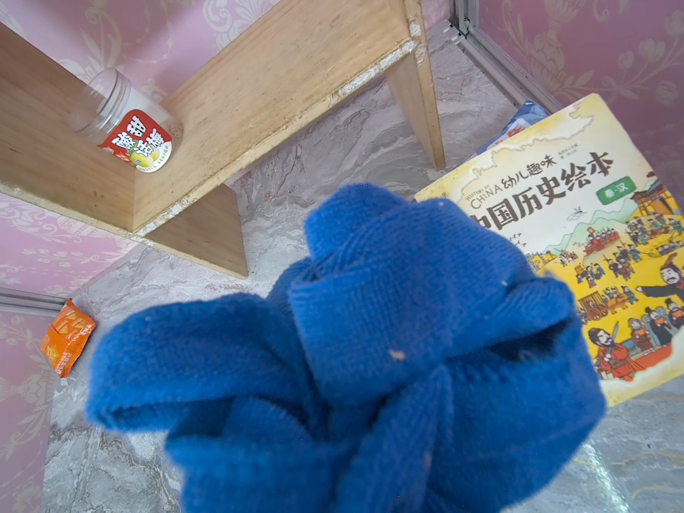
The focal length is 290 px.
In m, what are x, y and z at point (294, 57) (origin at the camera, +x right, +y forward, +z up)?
(-0.056, 0.328, 0.214)

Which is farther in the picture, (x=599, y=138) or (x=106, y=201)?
(x=106, y=201)

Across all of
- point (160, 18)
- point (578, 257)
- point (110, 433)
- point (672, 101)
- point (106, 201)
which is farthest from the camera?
point (110, 433)

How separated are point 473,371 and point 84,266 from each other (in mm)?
949

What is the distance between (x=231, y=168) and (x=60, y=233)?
0.581 m

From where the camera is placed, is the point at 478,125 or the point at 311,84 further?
the point at 478,125

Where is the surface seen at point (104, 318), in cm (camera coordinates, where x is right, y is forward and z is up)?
(-57.3, 67.6, -13.9)

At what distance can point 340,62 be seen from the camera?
0.295 meters

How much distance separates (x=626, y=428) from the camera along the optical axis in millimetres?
293

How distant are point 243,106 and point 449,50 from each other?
0.401m

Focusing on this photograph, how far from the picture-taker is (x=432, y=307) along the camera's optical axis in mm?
62

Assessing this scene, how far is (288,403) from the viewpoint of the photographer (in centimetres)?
6.3

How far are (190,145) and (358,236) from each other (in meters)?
0.376

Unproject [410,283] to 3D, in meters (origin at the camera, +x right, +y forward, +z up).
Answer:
(0.015, 0.064, -0.005)

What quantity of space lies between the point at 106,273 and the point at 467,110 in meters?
0.899

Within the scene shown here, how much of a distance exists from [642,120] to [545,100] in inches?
5.91

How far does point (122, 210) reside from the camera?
0.349m

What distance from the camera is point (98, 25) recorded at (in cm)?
38.4

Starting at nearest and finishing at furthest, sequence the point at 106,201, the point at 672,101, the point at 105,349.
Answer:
the point at 105,349
the point at 672,101
the point at 106,201

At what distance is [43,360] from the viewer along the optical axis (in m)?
0.717

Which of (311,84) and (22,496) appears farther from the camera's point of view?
(22,496)

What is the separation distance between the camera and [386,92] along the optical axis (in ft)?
1.798

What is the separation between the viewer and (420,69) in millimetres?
288
